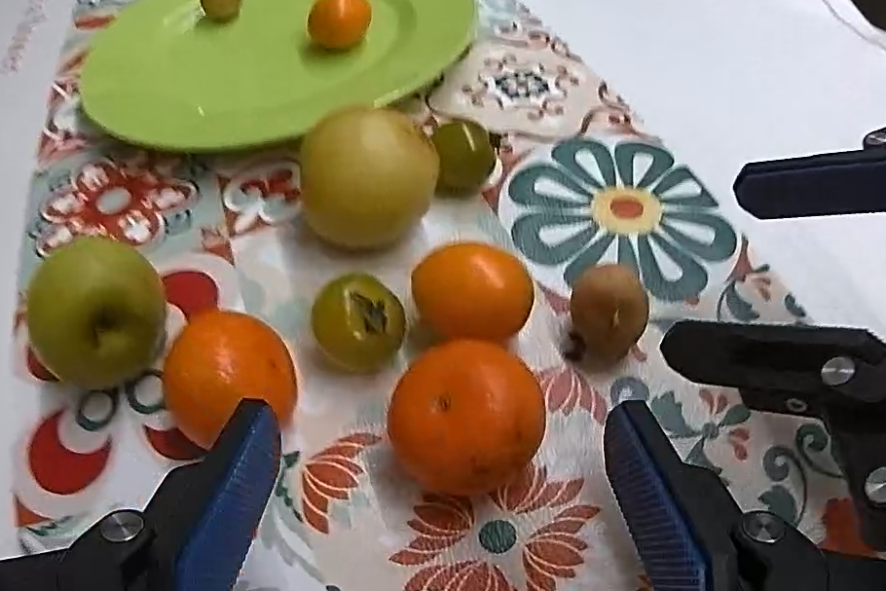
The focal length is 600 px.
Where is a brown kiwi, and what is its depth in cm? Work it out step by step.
Pixel: (608, 311)
Edge pixels: (568, 316), (648, 318)
Size in the image = √((648 − 568)² + (318 − 316)²) = 80 px
Physical size ≈ 2.5 cm
Distance from the camera = focal length × physical size ÷ size in the image = 600 × 2.5 ÷ 80 = 18.8 cm
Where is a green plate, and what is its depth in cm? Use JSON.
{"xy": [158, 92], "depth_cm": 27.2}
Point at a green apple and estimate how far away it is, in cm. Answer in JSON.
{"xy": [96, 311], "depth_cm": 15.5}
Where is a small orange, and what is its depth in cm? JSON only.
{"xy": [340, 18], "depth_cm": 27.3}
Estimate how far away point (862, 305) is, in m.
0.199
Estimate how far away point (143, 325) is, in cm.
16.7
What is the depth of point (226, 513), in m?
0.086
